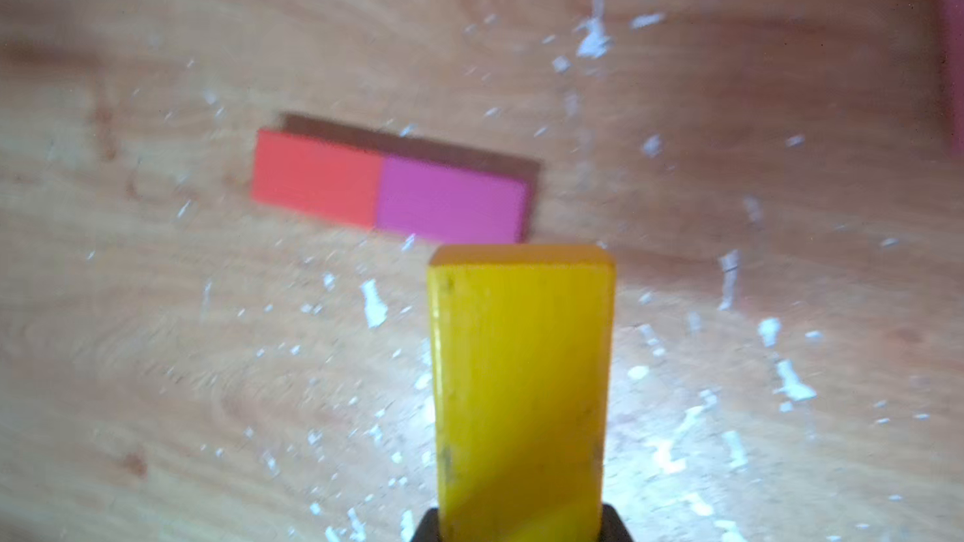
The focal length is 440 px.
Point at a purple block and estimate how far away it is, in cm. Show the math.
Pixel: (444, 204)
Endpoints: (379, 192), (524, 219)
Size in the image = sqrt((524 - 379)**2 + (219 - 192)**2) = 147 px
Physical size ~ 6.2 cm
Distance = focal length * physical size / size in the image = 440 * 6.2 / 147 = 18.6 cm
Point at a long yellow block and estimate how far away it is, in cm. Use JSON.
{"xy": [518, 302], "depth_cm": 7.0}
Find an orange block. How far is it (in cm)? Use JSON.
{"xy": [314, 177], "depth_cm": 18.8}
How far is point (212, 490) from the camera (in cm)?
23.7
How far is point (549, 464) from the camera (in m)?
0.076
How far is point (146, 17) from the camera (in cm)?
21.6
